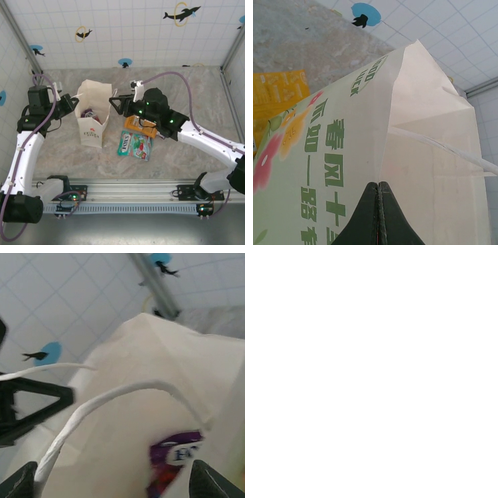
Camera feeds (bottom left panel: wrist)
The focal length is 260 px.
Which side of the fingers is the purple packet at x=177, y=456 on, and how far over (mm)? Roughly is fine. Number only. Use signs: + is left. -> -87
